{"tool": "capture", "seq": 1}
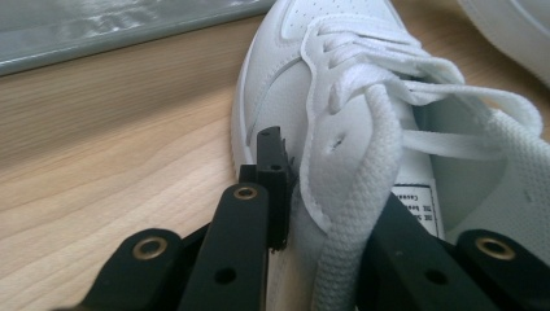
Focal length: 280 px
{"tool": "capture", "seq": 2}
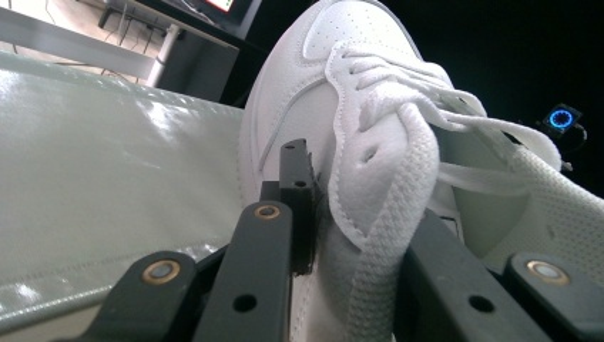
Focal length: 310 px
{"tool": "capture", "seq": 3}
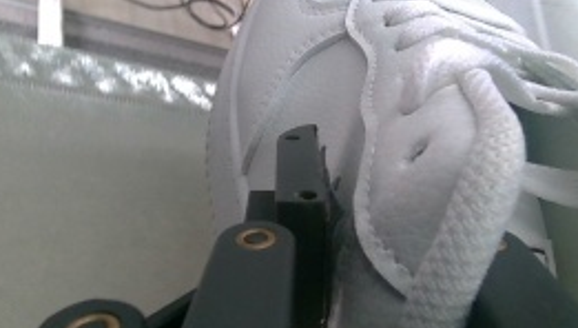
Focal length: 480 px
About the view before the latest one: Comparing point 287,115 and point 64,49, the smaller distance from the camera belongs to point 287,115.
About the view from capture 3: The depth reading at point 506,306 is 2.4 in.
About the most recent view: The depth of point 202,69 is 70.6 in.
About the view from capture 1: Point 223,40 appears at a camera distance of 8.1 in.
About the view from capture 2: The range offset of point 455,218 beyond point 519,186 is 0.8 in.
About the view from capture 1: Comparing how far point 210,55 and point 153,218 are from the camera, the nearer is point 153,218.
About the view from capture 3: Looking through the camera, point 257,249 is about 2.9 in away.
